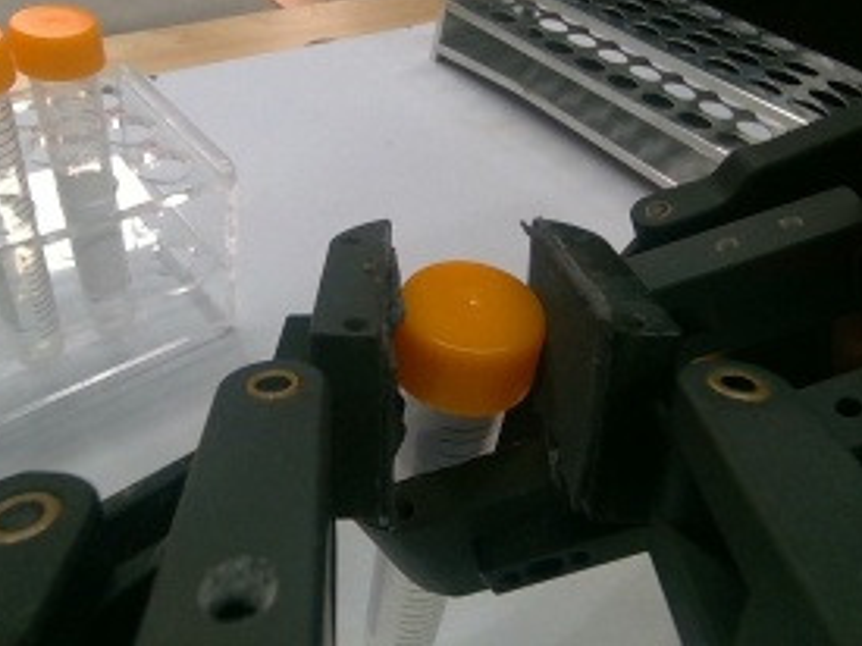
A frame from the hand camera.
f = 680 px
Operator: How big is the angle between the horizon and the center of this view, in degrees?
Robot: 45°
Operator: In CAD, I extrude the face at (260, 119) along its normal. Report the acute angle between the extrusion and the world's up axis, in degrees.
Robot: 0°
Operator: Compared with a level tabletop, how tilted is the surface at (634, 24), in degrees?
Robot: 2°
